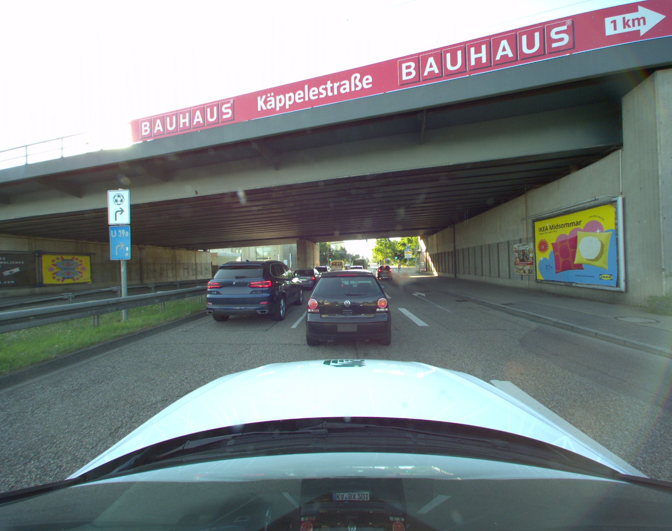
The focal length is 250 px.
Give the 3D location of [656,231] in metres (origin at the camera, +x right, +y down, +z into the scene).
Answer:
(8.18, -0.82, 6.52)

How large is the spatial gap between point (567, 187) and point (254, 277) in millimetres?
11469

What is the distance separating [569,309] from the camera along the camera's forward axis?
698 centimetres

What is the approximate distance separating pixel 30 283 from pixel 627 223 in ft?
117

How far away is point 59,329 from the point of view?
5990 millimetres

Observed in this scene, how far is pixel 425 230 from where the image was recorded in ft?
93.8

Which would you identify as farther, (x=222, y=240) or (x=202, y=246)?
(x=202, y=246)

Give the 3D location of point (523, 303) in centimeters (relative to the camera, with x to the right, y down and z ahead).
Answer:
(611, 129, 843)

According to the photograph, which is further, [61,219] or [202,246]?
[202,246]

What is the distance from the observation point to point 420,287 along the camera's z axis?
57.1 feet

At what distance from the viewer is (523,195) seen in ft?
39.2

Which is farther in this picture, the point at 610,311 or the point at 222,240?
the point at 222,240

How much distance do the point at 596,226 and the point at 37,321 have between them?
1400 cm

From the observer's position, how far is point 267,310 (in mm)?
6630

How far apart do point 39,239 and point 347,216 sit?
25.8 meters

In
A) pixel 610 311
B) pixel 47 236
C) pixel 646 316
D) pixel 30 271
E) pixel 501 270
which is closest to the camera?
pixel 646 316

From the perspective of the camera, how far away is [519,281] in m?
12.5

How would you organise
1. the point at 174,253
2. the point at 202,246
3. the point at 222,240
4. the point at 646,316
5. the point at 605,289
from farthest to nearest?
the point at 202,246
the point at 174,253
the point at 222,240
the point at 605,289
the point at 646,316

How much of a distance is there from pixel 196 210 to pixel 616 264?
18.3m

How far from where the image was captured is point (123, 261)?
28.0m

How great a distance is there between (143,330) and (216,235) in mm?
21582

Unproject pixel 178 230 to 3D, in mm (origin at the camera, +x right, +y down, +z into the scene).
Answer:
(-13711, -2826, 21240)

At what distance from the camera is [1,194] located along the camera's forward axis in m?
15.1
